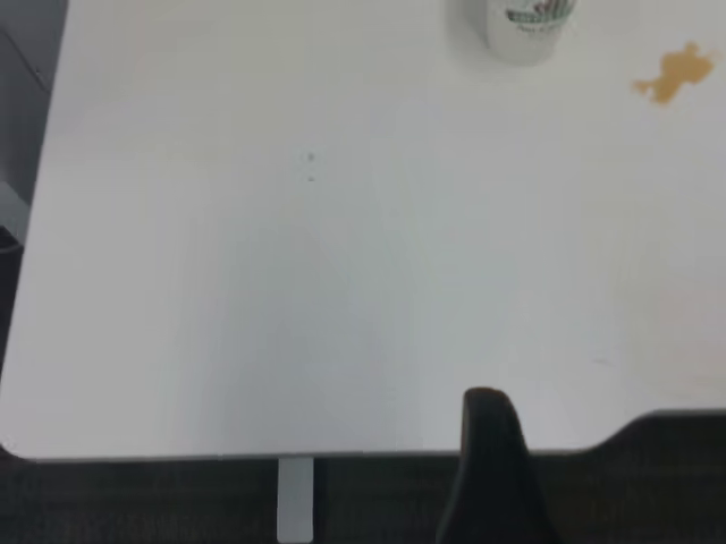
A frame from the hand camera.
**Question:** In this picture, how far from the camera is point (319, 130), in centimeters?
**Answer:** ~57.3 cm

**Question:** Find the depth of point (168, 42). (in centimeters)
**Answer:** ~61.2 cm

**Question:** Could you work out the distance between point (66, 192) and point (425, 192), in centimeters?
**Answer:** ~28.5 cm

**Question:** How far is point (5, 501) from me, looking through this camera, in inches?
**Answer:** ~48.2 in

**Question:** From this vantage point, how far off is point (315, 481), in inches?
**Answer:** ~48.2 in

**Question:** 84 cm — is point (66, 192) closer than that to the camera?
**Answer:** yes

